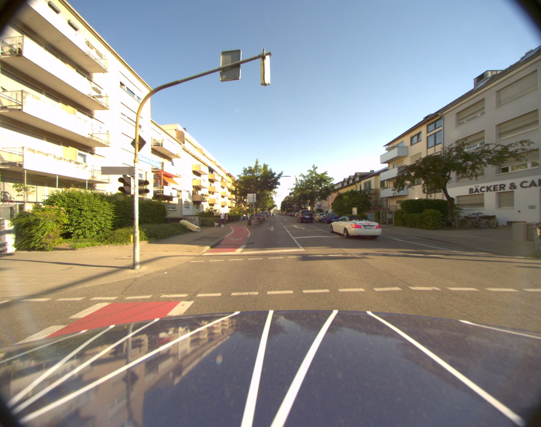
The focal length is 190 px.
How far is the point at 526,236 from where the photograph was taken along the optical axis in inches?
347

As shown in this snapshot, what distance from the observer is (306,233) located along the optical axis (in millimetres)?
14064

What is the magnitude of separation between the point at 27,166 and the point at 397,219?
25560 mm

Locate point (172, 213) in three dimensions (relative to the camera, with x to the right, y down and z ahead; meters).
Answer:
(-13.91, -0.30, 26.68)

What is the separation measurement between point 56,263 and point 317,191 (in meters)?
35.1

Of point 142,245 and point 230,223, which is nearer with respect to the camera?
point 142,245

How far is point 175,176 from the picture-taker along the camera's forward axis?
25.4m

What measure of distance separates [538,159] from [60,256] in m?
28.6

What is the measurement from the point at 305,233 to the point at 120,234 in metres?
11.0

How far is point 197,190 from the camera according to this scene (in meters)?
33.4

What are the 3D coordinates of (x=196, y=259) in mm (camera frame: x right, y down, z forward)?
(-3103, 1795, 7871)

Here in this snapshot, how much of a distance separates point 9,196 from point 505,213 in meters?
33.0

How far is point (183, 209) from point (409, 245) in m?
29.5

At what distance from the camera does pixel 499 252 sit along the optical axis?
7.54m

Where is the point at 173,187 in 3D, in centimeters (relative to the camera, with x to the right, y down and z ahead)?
(-1405, -401, 2718)

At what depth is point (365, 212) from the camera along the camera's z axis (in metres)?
26.0

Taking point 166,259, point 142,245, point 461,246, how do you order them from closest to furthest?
point 166,259 → point 461,246 → point 142,245

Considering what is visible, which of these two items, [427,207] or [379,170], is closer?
[427,207]

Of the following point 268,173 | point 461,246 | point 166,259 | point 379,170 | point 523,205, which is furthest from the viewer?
point 379,170

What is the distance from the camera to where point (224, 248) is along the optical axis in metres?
10.4

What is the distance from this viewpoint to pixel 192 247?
385 inches

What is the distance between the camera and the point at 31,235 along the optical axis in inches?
319
